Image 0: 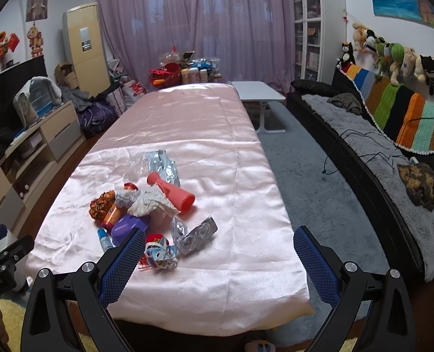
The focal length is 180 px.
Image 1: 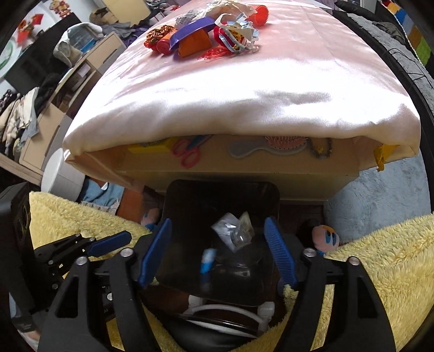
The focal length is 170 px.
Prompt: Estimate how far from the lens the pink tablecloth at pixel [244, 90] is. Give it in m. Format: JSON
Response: {"estimate_m": 0.111}

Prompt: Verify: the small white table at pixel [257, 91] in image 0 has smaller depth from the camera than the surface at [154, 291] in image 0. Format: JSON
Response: {"estimate": false}

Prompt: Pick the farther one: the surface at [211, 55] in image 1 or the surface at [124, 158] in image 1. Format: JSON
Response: {"estimate": "surface at [124, 158] in image 1"}

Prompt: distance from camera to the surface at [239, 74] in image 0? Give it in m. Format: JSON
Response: {"estimate_m": 2.096}

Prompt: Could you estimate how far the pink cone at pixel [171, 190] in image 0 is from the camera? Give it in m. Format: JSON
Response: {"estimate_m": 0.286}

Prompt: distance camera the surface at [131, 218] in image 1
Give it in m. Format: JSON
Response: {"estimate_m": 0.579}

